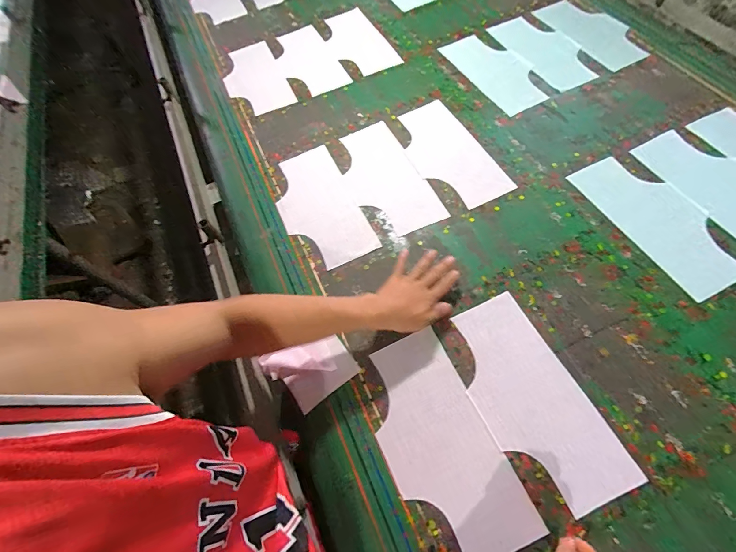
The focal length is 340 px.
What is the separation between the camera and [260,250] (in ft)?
2.269

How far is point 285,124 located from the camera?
2.715 feet

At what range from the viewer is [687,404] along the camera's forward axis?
49.6 centimetres

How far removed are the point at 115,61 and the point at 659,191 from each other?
57.48 inches

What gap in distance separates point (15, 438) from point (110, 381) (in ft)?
0.196

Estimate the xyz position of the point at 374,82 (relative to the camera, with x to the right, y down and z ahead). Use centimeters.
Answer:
(1.8, -51.4, 91.3)

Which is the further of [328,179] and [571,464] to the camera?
[328,179]

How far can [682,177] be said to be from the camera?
67.6cm

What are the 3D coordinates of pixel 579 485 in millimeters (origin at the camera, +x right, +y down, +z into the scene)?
(284, 282, 462)

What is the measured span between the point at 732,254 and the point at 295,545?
0.812m

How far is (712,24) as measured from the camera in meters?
1.264

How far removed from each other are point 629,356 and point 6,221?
1.195 metres

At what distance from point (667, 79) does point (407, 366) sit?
3.002 ft

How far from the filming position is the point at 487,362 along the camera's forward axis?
0.549 meters

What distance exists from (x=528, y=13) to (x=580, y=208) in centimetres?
69.5

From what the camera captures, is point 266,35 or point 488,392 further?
point 266,35

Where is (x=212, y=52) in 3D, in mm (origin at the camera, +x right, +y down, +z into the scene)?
(-452, -650, 999)

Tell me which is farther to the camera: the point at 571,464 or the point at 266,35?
the point at 266,35

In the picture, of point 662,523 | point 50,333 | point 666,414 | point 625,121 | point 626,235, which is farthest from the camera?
point 625,121

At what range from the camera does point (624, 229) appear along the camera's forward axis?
63.9cm

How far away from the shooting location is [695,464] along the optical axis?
465 mm

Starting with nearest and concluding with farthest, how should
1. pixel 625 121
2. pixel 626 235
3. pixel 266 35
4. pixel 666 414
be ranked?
pixel 666 414, pixel 626 235, pixel 625 121, pixel 266 35

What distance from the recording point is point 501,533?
0.449 meters
